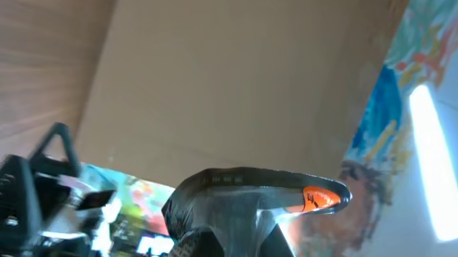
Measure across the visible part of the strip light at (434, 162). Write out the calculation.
Physical span: about 107.0 cm
Opposite edges: (417, 88), (452, 238)
Apparent span = sqrt((452 - 417)^2 + (238 - 88)^2) = 154 px
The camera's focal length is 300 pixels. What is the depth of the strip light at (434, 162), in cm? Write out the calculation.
Distance from the camera = focal length * physical span / apparent span = 300 * 107.0 / 154 = 208.4 cm
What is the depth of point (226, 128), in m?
0.89
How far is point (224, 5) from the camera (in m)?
0.83
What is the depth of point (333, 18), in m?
0.85
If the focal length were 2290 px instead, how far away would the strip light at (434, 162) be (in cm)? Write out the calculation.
Distance from the camera = focal length * physical span / apparent span = 2290 * 107.0 / 154 = 1591.1 cm
